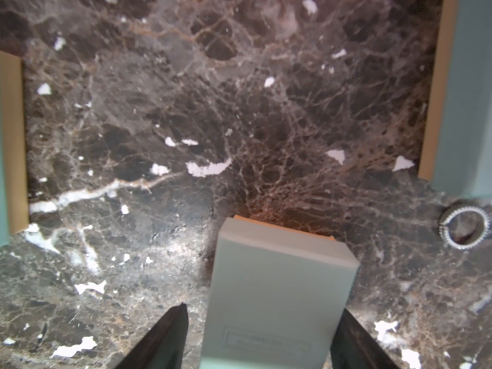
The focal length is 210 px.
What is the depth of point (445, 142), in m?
0.075
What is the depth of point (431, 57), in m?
0.083
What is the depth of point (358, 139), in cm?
9.1
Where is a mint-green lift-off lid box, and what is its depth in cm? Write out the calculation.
Pixel: (256, 320)
Edges: (210, 295), (340, 316)
Apparent size = √((340 - 210)² + (316 - 295)²) = 132 px
Physical size ≈ 4.7 cm
Distance = focal length · physical size / apparent size = 210 · 4.7 / 132 = 7.5 cm
